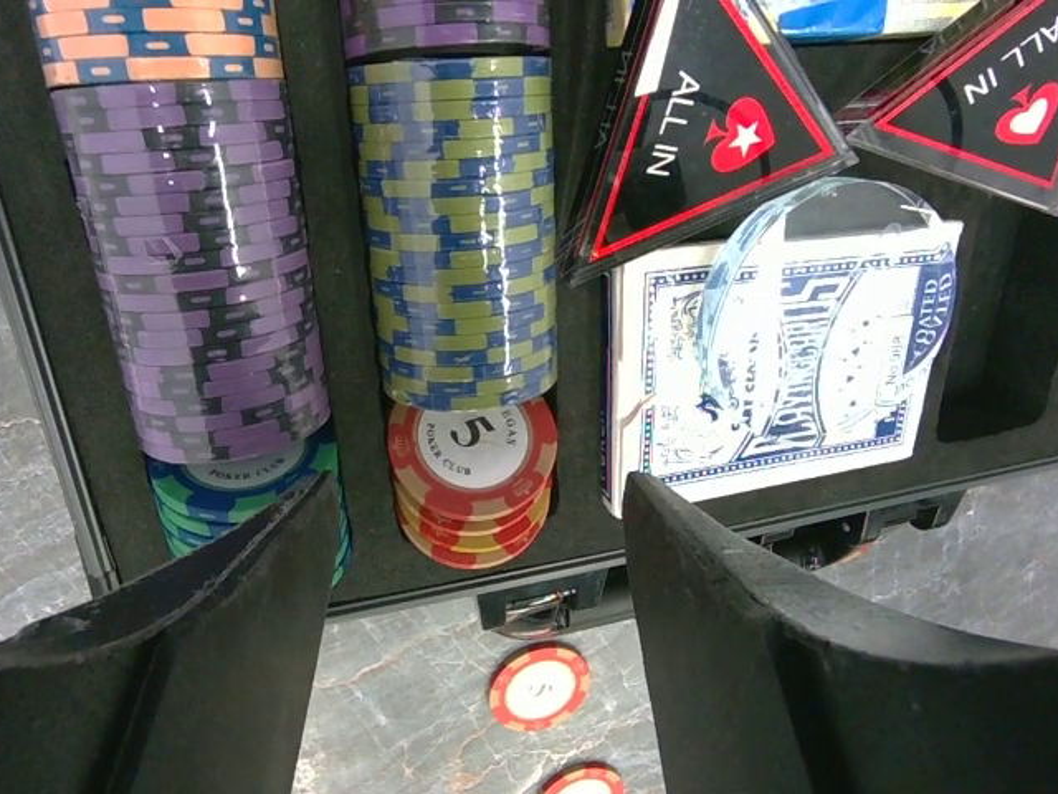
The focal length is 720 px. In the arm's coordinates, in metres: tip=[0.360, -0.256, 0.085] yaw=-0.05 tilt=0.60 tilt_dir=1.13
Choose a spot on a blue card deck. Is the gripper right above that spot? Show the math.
Blue card deck: pixel (652, 397)
Going straight down, the gripper lands at: (463, 461)
Error right in the image ≈ 0.044 m
Error up in the image ≈ 0.011 m
Image right, in the arm's axes = (cos(yaw), sin(yaw)) = (cos(-0.05), sin(-0.05)) = (0.999, -0.050)
Image up, in the arm's axes = (-sin(yaw), cos(yaw)) = (0.050, 0.999)
Move = error right × image right + error up × image up = 0.044 × (0.999, -0.050) + 0.011 × (0.050, 0.999) = (0.045, 0.009) m
Goal = tip + move = (0.360, -0.256) + (0.045, 0.009) = (0.405, -0.247) m
Length of the move = √(0.045² + 0.009²) = 0.046 m
Lined up (within 0.02 m)? 0.046 ≥ 0.02, so no
